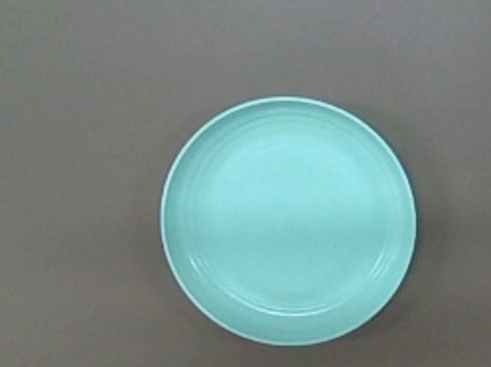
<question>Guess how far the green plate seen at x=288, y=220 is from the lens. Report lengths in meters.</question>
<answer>0.612 m</answer>
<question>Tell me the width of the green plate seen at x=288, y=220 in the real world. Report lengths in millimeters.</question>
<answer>199 mm</answer>
